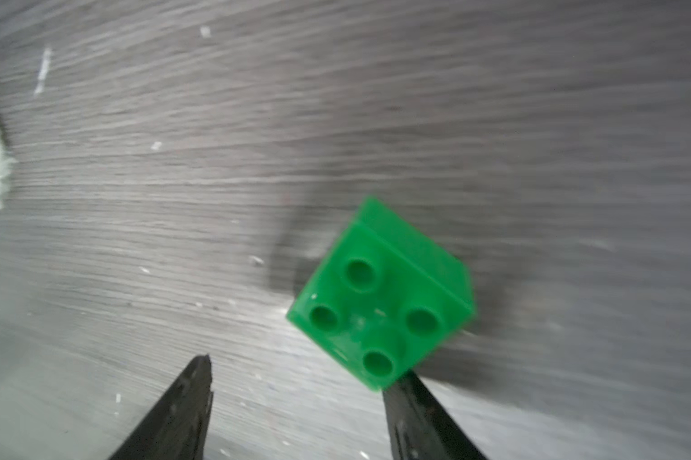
What direction, left or right, puts the gripper in line with the single green brick at column 383, row 300? Reply in plain English.
Right!
In this wrist-cam shot, should you move up or down to point straight at the single green brick at column 383, row 300? Reply in plain English.
Direction: up.
Let me know the depth of the single green brick at column 383, row 300. A rough figure will do. Reply in plain English.
The camera is 7 cm from the single green brick at column 383, row 300.
